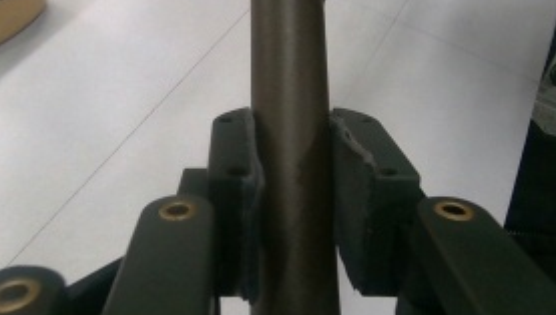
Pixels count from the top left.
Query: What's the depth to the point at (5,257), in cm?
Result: Around 19.2 centimeters.
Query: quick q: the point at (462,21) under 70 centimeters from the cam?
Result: Yes
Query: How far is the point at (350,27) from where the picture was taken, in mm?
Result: Approximately 316 millimeters.
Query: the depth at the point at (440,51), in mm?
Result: I'd estimate 314 millimeters.
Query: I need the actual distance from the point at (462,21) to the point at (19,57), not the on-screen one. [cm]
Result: Best guess: 30.6 centimeters.
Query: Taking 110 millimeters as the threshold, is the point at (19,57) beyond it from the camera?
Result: Yes
